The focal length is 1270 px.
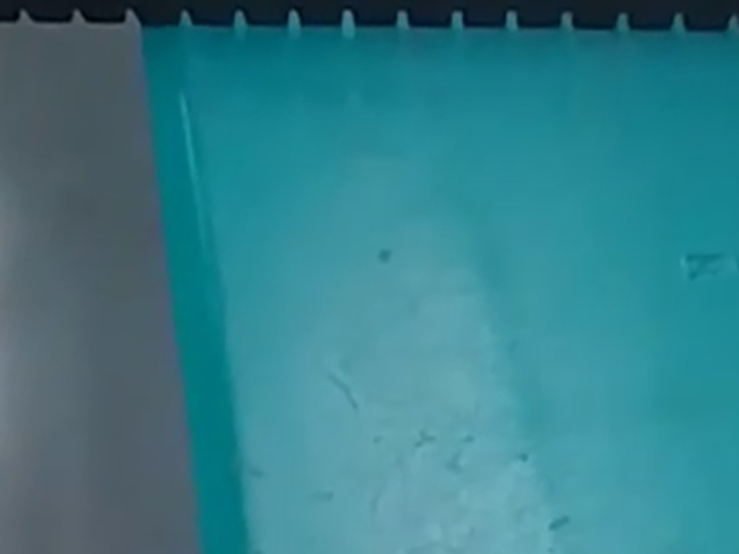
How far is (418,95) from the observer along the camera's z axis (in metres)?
0.35

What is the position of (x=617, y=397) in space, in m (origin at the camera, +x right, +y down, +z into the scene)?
(0.060, 0.029, 0.306)

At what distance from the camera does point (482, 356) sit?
31.2 cm

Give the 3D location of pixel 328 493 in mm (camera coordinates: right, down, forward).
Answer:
(-10, 52, 300)

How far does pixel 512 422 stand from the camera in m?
0.30

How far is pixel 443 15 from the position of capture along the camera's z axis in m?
0.35

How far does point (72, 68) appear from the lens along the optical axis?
113.7cm

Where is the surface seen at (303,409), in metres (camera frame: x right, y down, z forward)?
(-0.016, 0.032, 0.309)

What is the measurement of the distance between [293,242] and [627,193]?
0.287 feet

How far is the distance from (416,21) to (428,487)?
13.3cm

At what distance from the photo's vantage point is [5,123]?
1.21m

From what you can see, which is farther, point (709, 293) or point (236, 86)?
point (236, 86)

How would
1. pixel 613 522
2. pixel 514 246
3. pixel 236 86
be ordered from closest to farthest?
pixel 613 522 → pixel 514 246 → pixel 236 86

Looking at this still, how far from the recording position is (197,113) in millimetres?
355

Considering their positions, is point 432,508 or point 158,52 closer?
point 432,508

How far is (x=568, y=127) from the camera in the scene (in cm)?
34.0

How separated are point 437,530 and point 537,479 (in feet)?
0.09

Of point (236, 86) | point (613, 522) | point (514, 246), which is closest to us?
point (613, 522)

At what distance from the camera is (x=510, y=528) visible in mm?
294

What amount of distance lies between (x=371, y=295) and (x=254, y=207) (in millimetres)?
42

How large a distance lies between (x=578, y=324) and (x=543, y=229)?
2.7 centimetres

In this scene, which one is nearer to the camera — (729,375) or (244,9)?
(729,375)

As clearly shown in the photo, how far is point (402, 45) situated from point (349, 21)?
16 millimetres
